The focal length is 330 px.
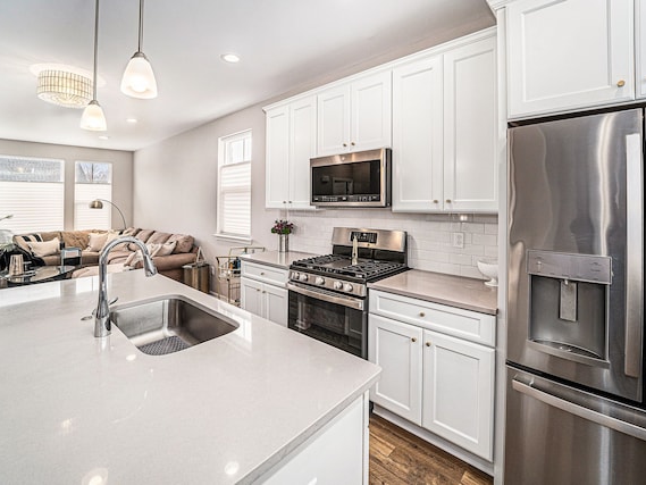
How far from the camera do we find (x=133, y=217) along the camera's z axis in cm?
762

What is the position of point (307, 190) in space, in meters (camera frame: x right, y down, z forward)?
(-0.16, -0.50, 3.19)

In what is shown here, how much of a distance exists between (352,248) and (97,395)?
2.36m

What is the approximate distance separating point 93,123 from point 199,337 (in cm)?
159

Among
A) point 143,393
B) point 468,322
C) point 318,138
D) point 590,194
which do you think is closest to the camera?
point 143,393

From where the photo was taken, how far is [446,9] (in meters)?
2.25

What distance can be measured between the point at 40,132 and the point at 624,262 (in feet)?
25.3

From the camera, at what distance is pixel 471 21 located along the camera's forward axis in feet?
7.85

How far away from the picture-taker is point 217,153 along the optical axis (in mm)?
4891

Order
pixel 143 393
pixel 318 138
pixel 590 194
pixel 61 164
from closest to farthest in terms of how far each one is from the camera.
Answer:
pixel 143 393 < pixel 590 194 < pixel 318 138 < pixel 61 164

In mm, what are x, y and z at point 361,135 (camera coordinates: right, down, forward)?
(302, -854, 2691)

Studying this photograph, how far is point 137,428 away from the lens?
28.5 inches

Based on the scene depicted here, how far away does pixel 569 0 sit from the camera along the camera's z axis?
1480 mm

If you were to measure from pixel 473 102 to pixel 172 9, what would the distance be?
2.07m

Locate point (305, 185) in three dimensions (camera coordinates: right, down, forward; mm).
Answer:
(-169, -543, 3191)

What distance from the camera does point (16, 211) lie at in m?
6.21

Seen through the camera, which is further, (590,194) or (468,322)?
(468,322)

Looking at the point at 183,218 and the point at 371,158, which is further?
the point at 183,218

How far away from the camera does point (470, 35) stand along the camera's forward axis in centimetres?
212

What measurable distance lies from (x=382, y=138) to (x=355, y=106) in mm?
381

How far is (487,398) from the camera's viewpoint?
177 centimetres

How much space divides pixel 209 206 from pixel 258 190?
4.40 feet

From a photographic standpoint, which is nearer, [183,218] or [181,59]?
[181,59]
